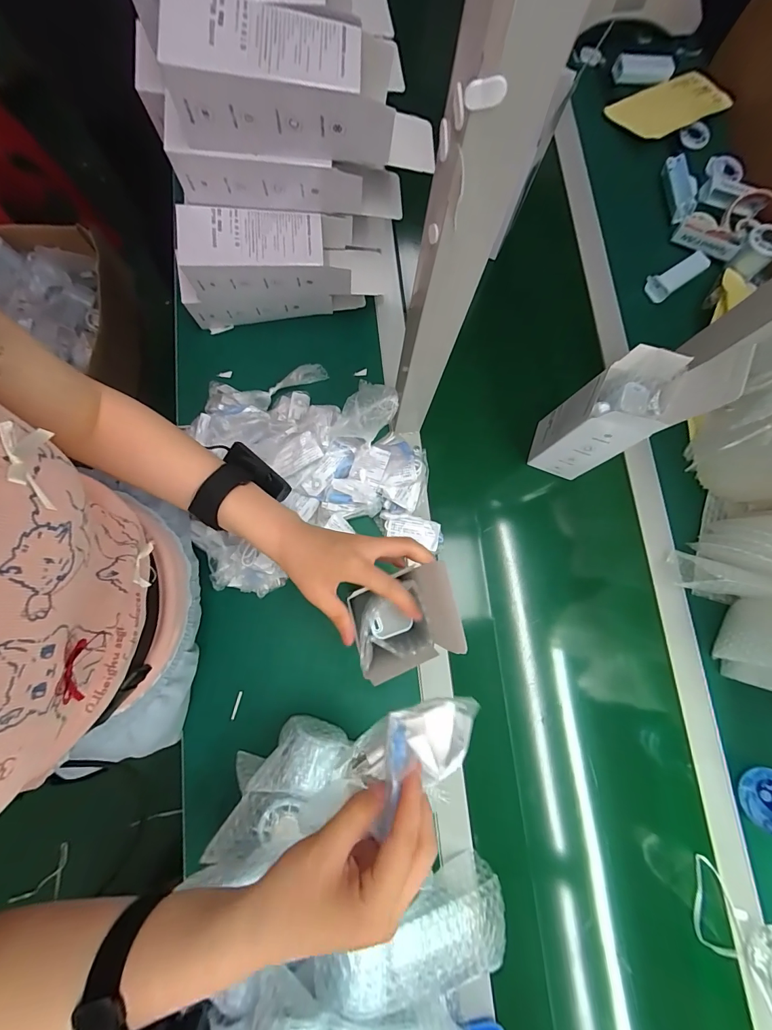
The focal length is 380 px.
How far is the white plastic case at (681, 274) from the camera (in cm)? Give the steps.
Opposite edges: (646, 296), (704, 254)
True span ≈ 11.5 cm
Apparent span = √((704 - 646)² + (296 - 254)²) = 72 px
Depth = focal length × true span / apparent span = 380 × 11.5 / 72 = 60.7 cm
